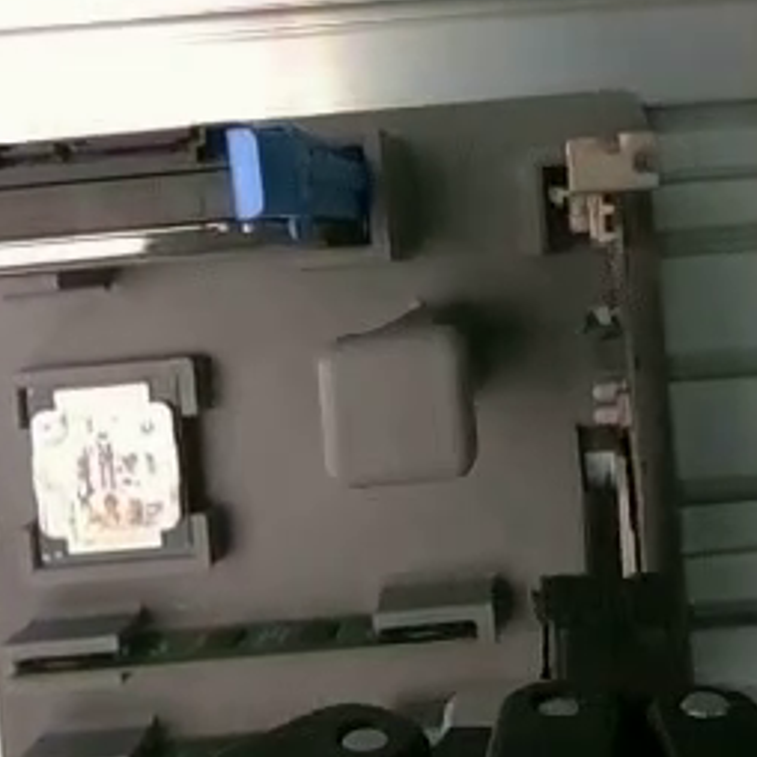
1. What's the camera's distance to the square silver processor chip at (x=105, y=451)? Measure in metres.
roughly 0.349 m
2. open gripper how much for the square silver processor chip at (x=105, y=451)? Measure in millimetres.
roughly 44 mm
